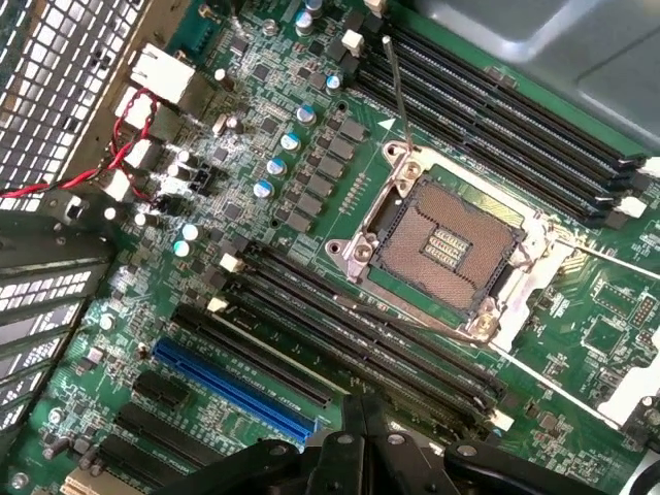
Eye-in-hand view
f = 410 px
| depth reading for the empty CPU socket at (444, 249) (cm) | 20.2 |
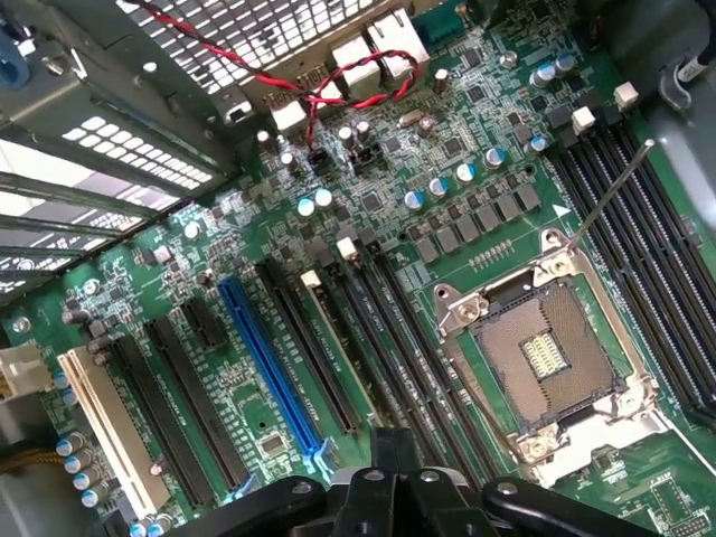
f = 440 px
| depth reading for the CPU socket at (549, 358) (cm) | 20.5 |
